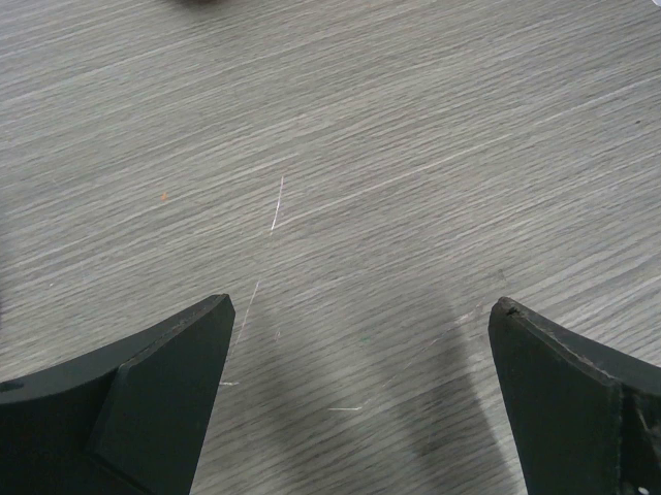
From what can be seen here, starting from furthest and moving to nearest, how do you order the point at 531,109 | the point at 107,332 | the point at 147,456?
the point at 531,109 > the point at 107,332 > the point at 147,456

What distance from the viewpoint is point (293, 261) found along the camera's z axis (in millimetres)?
196

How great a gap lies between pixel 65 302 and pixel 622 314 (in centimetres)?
23.4

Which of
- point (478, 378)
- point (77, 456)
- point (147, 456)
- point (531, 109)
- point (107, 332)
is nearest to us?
point (77, 456)

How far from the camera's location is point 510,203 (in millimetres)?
197

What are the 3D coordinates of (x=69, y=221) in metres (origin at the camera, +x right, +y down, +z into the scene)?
(-0.119, -0.012, 0.214)

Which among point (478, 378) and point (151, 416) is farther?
point (478, 378)

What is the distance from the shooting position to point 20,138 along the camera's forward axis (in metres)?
0.235

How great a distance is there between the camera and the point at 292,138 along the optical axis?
0.725ft

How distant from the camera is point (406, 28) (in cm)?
24.3

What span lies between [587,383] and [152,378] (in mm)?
89

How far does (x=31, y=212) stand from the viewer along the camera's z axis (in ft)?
0.713

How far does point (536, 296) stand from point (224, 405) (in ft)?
0.437

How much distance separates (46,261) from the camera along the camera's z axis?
8.14 inches

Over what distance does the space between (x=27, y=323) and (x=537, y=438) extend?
20.0 cm

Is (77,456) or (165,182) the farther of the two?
(165,182)

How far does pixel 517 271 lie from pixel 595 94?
0.356 feet

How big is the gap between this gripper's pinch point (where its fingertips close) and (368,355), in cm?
3.7

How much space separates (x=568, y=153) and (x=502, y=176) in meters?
0.036

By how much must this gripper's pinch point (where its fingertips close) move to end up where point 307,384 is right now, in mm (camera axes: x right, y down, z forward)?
(-18, 34, 26)

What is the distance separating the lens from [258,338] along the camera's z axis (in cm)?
18.4

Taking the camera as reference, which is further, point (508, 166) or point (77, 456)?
point (508, 166)

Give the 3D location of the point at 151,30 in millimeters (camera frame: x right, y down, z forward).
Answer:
(-99, -121, 258)

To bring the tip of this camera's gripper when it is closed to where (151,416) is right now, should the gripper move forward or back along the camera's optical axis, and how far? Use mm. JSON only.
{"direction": "back", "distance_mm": 50}

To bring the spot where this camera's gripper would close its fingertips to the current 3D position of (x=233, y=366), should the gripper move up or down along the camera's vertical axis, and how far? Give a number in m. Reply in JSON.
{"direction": "down", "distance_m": 0.028}

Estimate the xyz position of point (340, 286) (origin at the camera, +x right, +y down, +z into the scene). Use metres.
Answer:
(0.005, 0.016, 0.190)

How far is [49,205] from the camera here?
218 millimetres
